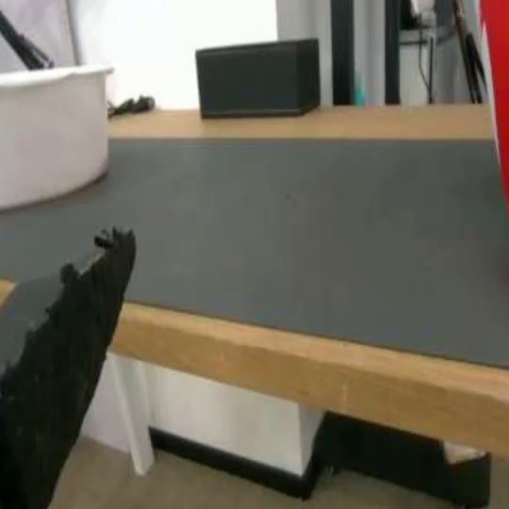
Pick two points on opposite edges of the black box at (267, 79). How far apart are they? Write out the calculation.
True size ≈ 22.4 cm
Opposite edges: (199, 86), (319, 75)
Size in pixels = √((319 − 199)² + (86 − 75)²) = 121 px
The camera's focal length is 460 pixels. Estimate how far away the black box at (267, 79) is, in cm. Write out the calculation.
Distance = focal length × true size / size in pixels = 460 × 22.4 / 121 = 85.2 cm
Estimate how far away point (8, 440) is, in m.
0.073
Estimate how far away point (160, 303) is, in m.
0.302
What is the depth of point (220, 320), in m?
0.281
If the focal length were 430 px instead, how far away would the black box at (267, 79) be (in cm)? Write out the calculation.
Distance = focal length × true size / size in pixels = 430 × 22.4 / 121 = 79.6 cm
